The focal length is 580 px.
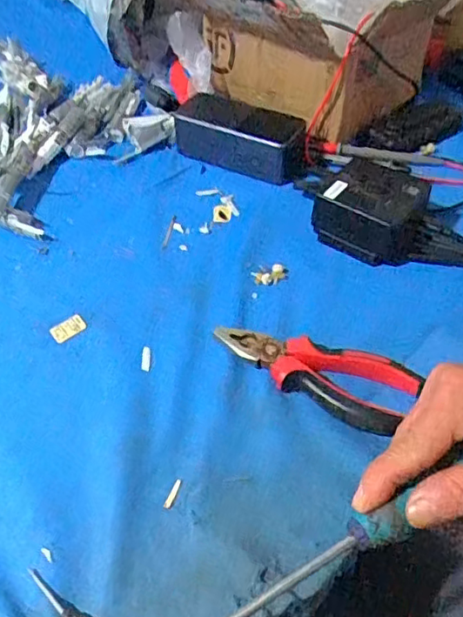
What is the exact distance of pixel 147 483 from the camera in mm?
369

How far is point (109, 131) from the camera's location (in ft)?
2.07

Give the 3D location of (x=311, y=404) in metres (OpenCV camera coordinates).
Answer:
(0.055, 0.066, 0.398)

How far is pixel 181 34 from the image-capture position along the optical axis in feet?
2.12

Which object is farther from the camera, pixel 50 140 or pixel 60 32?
pixel 60 32

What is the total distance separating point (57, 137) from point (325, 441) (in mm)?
429

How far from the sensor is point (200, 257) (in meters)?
0.51

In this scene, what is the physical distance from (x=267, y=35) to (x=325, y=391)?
373 mm

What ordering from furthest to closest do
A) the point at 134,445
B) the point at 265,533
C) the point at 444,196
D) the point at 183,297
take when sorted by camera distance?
the point at 444,196
the point at 183,297
the point at 134,445
the point at 265,533

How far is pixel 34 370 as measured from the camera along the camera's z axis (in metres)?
0.44

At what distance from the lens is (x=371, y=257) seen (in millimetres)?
499

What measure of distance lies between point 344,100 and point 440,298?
22.5cm

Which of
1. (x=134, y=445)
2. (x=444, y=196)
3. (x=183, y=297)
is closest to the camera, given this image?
(x=134, y=445)

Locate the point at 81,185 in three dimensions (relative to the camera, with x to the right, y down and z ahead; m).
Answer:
(-0.149, -0.122, 0.580)

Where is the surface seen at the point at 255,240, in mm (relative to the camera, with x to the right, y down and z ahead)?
(22, -61, 523)

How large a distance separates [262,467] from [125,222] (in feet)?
0.91

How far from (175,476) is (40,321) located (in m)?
0.18

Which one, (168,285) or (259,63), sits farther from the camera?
(259,63)

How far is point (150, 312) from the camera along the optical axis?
0.47 metres

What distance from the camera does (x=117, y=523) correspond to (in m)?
0.35

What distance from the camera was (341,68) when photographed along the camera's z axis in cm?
53.6

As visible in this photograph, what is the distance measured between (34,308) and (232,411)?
19.1cm

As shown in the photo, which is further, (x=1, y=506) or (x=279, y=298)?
(x=279, y=298)
